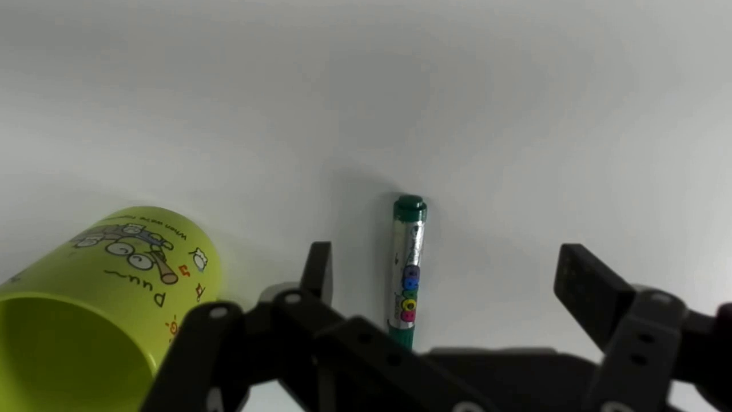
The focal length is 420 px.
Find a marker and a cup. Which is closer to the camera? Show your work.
Marker: pixel (410, 206), depth ~ 24.6 cm
Cup: pixel (98, 302), depth ~ 16.9 cm
Depths: 16.9 < 24.6
Answer: cup
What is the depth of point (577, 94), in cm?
23.9
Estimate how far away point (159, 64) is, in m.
0.224
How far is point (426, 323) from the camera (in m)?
0.292
